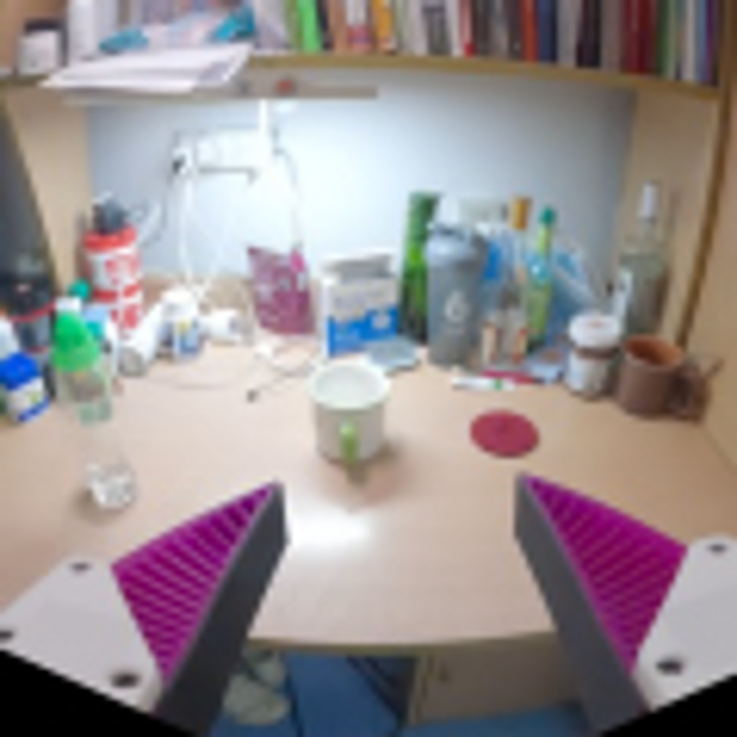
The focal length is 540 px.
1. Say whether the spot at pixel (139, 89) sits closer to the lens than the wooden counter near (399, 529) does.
yes
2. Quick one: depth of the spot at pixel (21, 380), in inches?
25
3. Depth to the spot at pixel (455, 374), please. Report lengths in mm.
837
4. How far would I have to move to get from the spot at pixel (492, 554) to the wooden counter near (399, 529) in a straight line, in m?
0.10
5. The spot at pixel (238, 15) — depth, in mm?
564
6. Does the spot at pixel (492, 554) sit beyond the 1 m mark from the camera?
no
